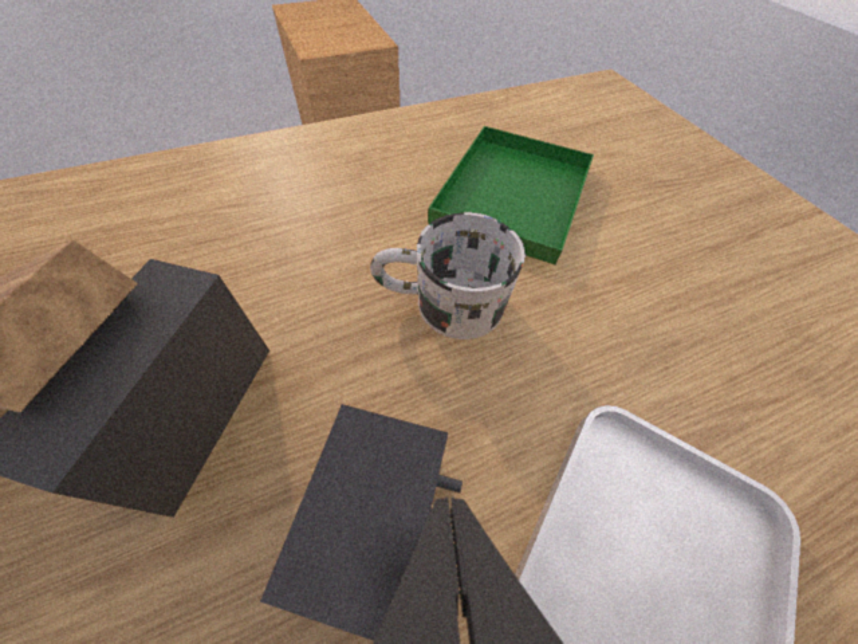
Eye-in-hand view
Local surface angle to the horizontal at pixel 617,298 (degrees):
0
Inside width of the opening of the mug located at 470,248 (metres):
0.067
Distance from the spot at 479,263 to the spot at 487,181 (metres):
0.128
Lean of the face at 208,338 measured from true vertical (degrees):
0
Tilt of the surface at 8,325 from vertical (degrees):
29
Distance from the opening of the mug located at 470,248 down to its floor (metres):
0.056
